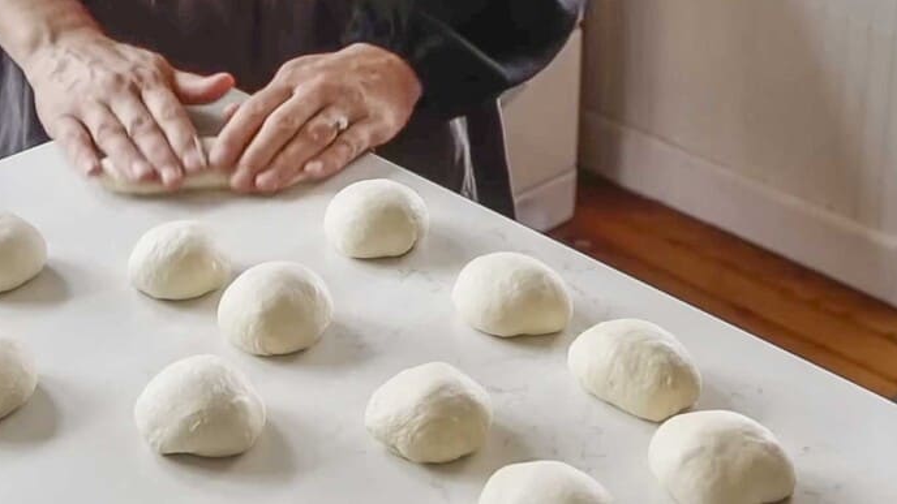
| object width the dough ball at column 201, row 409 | 0.08 meters |
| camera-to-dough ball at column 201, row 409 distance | 1.42 meters |
